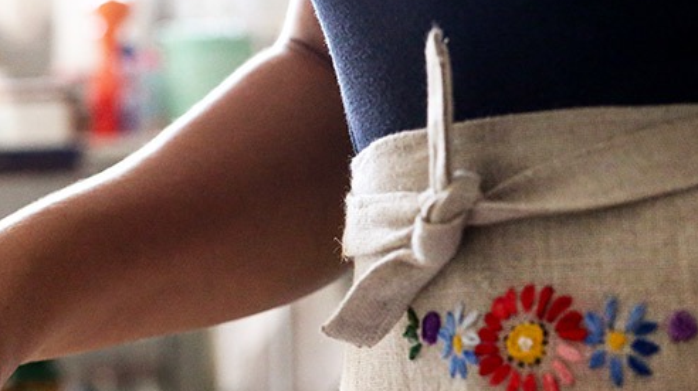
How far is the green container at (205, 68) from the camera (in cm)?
240.2
